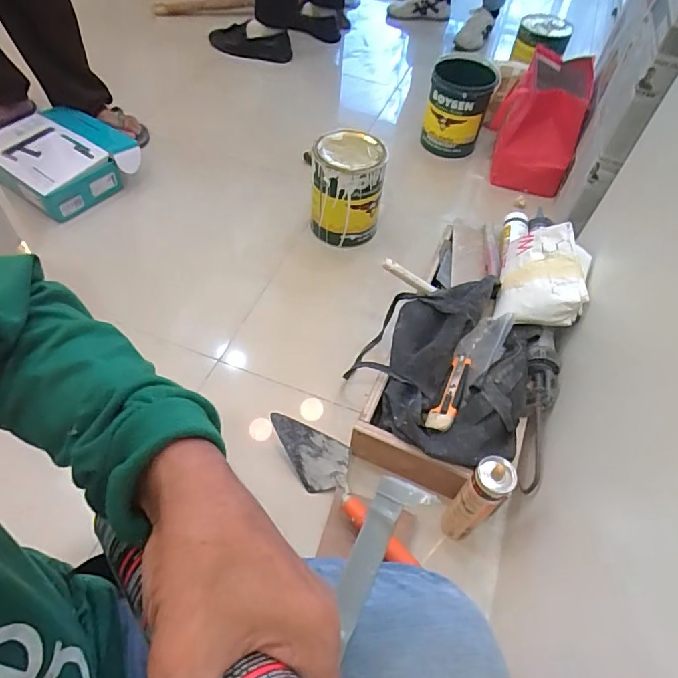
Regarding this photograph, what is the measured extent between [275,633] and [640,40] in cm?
109.6

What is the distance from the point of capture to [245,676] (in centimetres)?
20.5

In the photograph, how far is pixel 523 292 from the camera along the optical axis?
0.826 meters

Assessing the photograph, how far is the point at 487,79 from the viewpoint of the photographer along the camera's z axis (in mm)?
1355

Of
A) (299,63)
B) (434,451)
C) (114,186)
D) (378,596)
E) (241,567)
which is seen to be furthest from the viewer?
(299,63)

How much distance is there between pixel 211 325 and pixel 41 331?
1427mm

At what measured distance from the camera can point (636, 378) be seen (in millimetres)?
764

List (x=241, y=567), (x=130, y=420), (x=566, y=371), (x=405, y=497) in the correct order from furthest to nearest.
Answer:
1. (x=566, y=371)
2. (x=405, y=497)
3. (x=130, y=420)
4. (x=241, y=567)

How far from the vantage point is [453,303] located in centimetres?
83.8

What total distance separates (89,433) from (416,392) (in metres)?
0.585

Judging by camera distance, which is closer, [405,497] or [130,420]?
[130,420]

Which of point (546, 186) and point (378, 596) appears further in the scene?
point (546, 186)

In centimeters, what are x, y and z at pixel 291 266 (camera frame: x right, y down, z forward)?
(-12.5, -19.3, 131.0)

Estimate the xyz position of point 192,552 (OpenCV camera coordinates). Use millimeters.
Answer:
(-64, 93, 216)

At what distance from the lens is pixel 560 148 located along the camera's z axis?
125.1 cm

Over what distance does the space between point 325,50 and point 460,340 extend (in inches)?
60.35

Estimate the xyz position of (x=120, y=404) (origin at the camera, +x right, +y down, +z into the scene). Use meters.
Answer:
(-0.116, 0.035, 0.262)

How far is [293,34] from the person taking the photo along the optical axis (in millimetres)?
1870

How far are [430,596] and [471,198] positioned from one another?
3.875 feet

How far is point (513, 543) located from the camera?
0.753 m

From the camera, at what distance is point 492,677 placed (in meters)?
0.394

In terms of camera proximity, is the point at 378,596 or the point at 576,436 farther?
the point at 576,436

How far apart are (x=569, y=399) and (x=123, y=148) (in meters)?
1.105
